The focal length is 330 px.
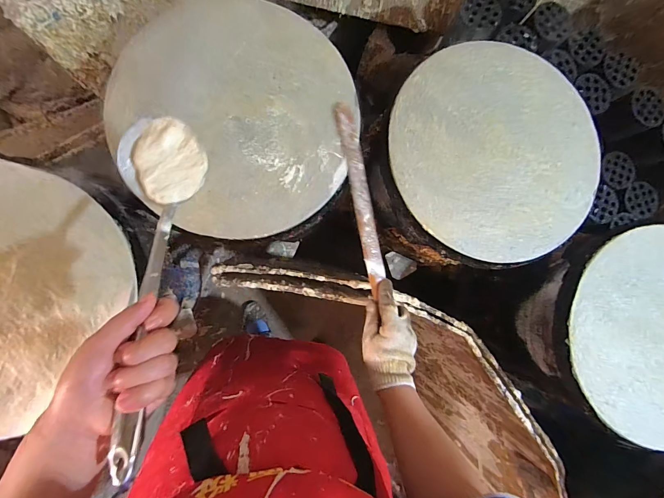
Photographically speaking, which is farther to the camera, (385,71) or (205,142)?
(385,71)

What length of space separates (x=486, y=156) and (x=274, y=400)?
52.0 cm

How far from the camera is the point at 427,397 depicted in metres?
1.266

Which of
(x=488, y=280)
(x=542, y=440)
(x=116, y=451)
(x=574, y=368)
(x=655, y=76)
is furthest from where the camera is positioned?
(x=655, y=76)

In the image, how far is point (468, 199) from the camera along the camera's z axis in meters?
0.541

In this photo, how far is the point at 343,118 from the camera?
525 millimetres

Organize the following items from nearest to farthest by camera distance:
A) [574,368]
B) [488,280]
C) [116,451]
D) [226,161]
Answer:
[116,451]
[226,161]
[574,368]
[488,280]

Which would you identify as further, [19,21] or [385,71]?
[385,71]

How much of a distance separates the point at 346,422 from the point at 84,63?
0.803 metres

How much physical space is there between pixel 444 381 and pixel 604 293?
65.2 centimetres

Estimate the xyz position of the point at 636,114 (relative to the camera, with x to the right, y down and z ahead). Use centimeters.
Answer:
(74.1, -32.9, 79.7)

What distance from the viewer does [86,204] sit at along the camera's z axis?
0.483 m

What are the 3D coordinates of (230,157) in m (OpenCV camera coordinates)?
(-0.155, -0.140, 0.499)

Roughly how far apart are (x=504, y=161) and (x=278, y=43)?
418mm

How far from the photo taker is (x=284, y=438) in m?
0.394

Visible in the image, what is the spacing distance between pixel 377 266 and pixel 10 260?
534 mm

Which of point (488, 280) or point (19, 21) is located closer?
point (19, 21)

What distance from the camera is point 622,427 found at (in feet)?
1.813

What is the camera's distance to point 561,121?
0.582 meters

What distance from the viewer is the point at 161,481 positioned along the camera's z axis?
0.384 m

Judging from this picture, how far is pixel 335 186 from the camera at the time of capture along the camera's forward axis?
0.524m

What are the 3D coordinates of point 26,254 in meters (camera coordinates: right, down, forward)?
(-0.435, 0.008, 0.465)

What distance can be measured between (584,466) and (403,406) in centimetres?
53.0
